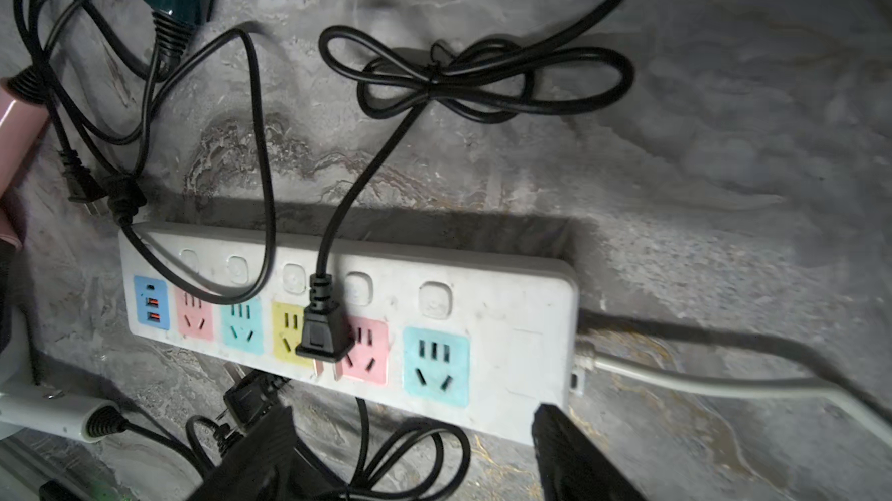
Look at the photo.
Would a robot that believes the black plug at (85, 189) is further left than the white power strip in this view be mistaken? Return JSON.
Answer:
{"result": "no"}
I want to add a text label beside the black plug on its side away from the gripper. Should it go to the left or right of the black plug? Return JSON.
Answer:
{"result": "left"}
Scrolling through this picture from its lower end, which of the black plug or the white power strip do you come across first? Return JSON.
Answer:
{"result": "the white power strip"}
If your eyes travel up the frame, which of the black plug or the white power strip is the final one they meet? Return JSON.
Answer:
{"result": "the black plug"}
